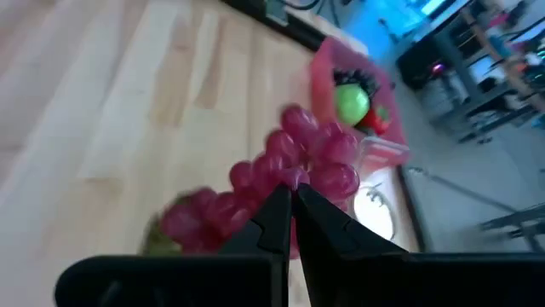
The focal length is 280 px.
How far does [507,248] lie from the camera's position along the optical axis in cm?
265.8

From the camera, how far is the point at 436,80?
3.509m

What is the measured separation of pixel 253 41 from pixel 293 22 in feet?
0.480

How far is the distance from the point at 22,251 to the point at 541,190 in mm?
5398

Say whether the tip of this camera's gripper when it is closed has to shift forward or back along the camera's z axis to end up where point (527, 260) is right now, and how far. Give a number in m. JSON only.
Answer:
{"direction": "back", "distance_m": 0.075}

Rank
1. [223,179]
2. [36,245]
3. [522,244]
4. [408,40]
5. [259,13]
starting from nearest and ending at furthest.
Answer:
[36,245]
[223,179]
[259,13]
[522,244]
[408,40]

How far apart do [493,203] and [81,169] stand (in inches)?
153.84

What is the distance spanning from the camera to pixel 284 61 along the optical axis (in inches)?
22.19

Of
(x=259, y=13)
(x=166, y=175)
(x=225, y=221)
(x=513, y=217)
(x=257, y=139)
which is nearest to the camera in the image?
(x=225, y=221)

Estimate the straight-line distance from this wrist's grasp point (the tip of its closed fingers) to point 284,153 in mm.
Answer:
39

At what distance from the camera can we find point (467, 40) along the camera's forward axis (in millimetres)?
3181

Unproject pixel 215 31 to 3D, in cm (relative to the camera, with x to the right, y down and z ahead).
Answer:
(-9.9, -21.3, 49.1)

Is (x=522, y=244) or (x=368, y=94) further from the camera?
(x=522, y=244)

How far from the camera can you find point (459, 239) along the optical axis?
7.447ft

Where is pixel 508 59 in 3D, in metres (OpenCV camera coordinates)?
(2.375, -0.917, 2.734)

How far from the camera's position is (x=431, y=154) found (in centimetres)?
279.0

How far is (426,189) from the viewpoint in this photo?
7.833 feet

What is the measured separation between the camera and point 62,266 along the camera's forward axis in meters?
0.227

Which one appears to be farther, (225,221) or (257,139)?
(257,139)

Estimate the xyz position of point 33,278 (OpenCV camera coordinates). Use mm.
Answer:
(-185, 99, 215)

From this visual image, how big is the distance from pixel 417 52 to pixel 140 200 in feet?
12.565

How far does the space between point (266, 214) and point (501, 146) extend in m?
5.271

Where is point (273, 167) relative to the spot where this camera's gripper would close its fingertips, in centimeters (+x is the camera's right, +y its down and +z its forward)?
(-0.9, -1.1, 2.6)

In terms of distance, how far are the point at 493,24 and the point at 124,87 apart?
416.3 centimetres

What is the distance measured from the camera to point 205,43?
46.1cm

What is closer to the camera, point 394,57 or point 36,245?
point 36,245

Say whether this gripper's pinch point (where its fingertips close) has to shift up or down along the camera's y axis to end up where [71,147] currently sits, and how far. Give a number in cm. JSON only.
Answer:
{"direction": "up", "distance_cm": 2.2}
